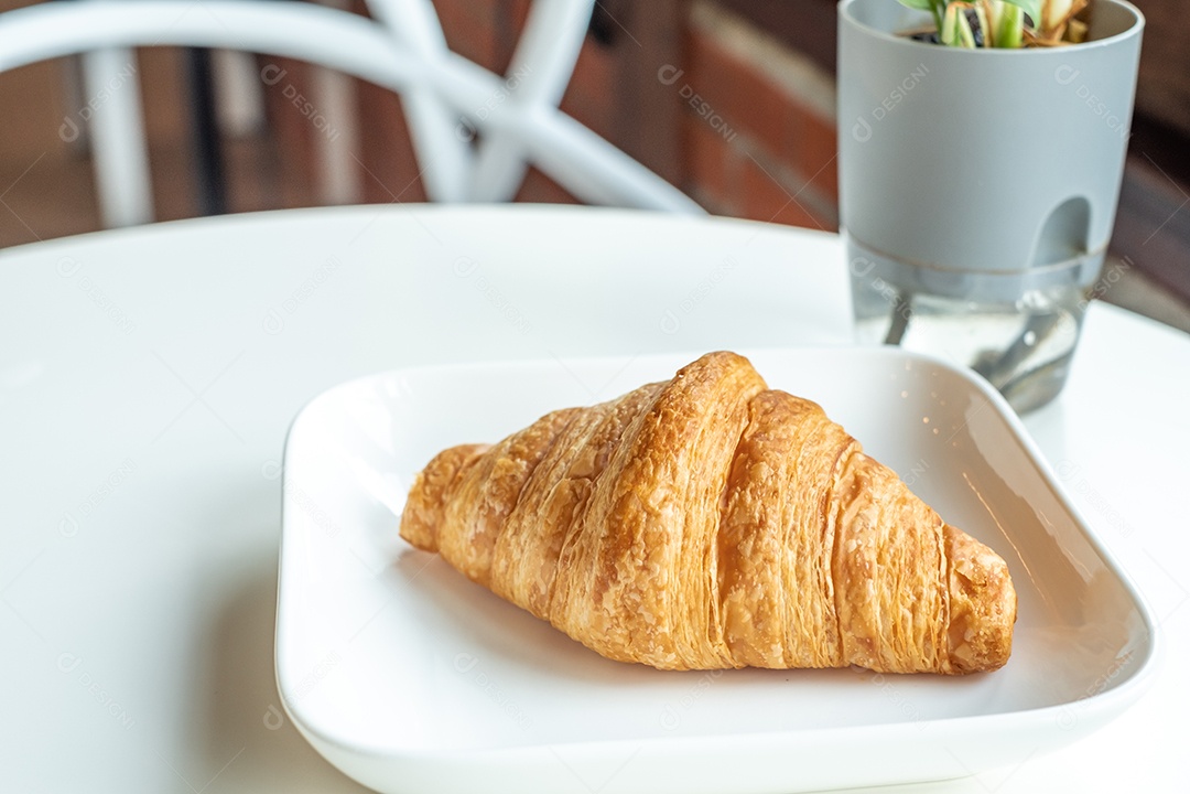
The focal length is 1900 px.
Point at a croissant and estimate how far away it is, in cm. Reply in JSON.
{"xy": [714, 534], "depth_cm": 45.5}
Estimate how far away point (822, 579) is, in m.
0.452
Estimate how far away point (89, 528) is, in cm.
49.8
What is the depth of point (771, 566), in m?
0.451
